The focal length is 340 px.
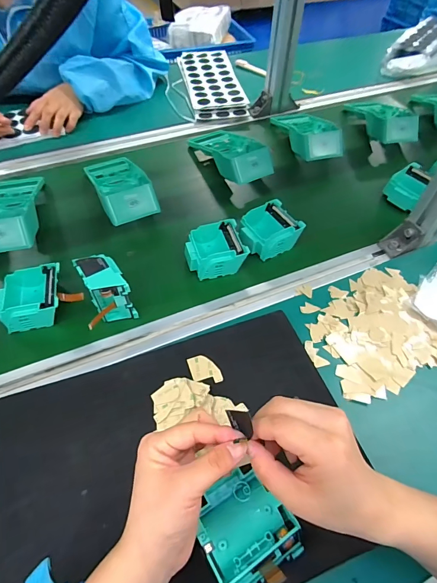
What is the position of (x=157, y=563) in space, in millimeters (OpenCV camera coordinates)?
(-39, 176, 220)

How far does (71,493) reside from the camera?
12.40 inches

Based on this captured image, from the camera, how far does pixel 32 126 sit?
679mm

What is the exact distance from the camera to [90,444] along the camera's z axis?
0.342 metres

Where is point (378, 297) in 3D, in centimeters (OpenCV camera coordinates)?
(21.6, 0.8, 45.7)

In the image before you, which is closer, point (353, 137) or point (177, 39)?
point (353, 137)

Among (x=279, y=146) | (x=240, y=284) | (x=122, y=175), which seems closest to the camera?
(x=240, y=284)

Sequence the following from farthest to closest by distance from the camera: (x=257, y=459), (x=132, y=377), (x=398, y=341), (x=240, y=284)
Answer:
(x=240, y=284)
(x=398, y=341)
(x=132, y=377)
(x=257, y=459)

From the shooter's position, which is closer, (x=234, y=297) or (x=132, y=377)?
(x=132, y=377)

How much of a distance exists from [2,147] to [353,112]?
729 millimetres

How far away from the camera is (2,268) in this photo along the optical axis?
0.501 meters

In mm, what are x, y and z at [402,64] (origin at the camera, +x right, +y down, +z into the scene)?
(447, -551, 824)

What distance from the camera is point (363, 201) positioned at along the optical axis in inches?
23.41

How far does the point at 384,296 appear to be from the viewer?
0.458m

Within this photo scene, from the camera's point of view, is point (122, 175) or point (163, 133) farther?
point (163, 133)

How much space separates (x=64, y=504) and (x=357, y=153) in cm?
76.1

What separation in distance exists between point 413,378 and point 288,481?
0.816ft

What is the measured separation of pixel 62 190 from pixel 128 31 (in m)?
0.423

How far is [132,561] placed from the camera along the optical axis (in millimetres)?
220

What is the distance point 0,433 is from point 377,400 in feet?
1.316

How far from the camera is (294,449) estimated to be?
0.738ft

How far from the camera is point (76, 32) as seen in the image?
707 millimetres

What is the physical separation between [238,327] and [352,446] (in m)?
0.211
